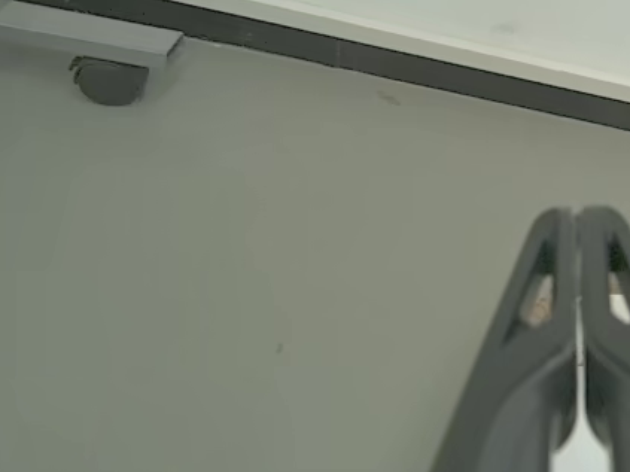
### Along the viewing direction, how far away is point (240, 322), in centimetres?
Point (240, 322) has a depth from the camera of 64.1 cm.

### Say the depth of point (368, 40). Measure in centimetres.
The distance from the camera to point (368, 40) is 81.8 cm.

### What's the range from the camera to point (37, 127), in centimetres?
Along the camera's viewing axis, point (37, 127) is 79.7 cm out.

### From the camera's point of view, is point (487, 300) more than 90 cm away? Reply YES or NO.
NO.

